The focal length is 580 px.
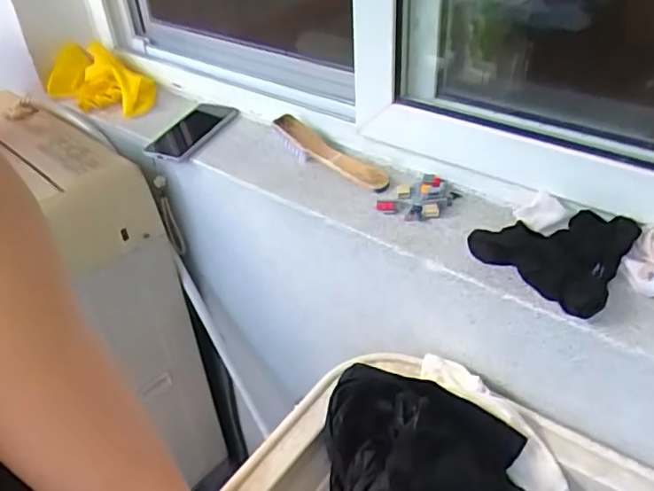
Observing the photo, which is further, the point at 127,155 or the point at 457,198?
the point at 127,155

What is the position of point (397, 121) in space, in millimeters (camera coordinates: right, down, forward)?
(90, -158, 748)

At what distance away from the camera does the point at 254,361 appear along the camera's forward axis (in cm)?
104.9

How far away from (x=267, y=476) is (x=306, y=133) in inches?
17.98

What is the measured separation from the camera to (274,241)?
84.2 centimetres

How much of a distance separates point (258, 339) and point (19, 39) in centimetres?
67.8

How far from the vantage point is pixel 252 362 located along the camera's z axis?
1057 millimetres

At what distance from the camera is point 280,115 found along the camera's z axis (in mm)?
873

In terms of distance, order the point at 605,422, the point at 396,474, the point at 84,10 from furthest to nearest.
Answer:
the point at 84,10
the point at 605,422
the point at 396,474

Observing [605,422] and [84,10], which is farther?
[84,10]

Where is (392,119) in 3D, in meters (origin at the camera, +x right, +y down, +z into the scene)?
(0.083, -0.161, 0.744)

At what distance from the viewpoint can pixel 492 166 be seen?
695 millimetres

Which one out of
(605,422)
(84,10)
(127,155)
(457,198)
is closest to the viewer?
(605,422)

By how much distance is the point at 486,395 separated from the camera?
0.653 m

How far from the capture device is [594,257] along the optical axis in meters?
0.624

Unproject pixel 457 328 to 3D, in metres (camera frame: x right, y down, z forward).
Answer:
(0.154, 0.098, 0.689)

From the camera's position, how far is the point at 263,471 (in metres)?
0.631

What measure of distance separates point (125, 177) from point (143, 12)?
0.374 m

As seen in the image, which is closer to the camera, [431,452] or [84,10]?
[431,452]

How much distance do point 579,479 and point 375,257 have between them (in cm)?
32.1

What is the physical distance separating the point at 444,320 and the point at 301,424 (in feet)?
0.674

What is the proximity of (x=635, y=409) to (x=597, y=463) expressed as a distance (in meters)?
0.070

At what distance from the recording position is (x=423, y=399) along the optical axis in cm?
58.9
